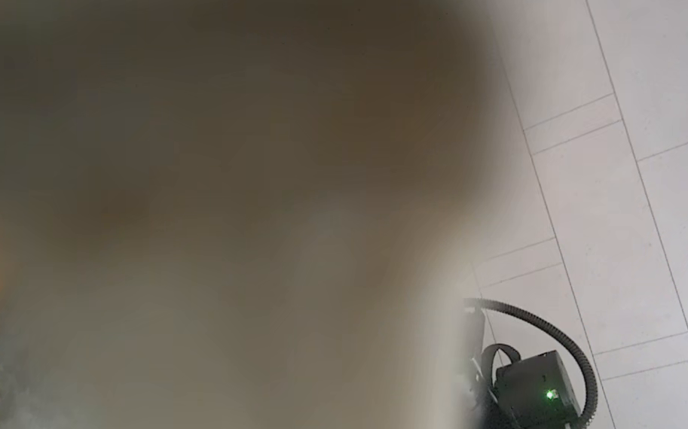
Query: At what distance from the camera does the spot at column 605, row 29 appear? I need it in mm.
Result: Close to 695 mm.
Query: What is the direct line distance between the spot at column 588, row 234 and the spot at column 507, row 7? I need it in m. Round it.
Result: Straight line: 0.33 m.
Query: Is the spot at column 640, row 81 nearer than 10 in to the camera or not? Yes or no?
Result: no
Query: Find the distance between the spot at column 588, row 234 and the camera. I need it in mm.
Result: Its depth is about 712 mm.
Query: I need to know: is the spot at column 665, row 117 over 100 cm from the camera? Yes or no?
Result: no
